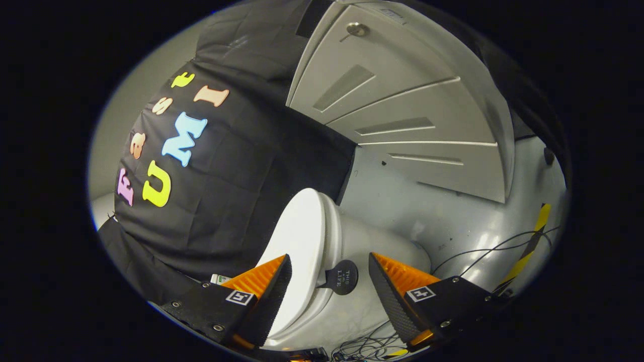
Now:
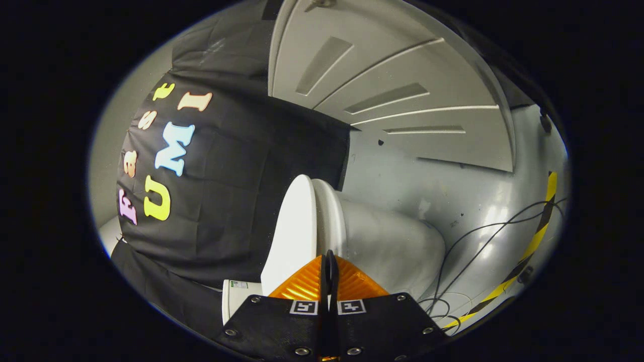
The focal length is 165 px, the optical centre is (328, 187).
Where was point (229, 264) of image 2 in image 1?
[217, 260]
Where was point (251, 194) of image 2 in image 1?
[251, 196]
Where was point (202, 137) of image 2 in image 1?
[212, 132]
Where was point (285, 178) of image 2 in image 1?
[287, 185]
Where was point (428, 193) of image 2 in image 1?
[423, 216]
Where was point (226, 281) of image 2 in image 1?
[215, 276]
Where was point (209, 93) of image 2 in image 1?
[226, 90]
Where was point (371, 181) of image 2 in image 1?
[369, 198]
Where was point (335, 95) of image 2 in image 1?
[349, 116]
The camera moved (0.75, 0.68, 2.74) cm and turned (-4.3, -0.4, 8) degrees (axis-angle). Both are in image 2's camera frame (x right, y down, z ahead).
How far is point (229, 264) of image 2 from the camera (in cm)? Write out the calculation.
In image 1: (217, 260)
Lens distortion: too large to triangulate
Estimated depth ≈ 86.5 cm
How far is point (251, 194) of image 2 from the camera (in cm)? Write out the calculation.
In image 1: (251, 196)
Lens distortion: small
Corrected for the turn = (251, 196) rotated by (4.3, 0.4, -8) degrees = (254, 194)
Shift in x = 254 − 251 = 3 px, too small to triangulate
Estimated depth ≈ 95.1 cm
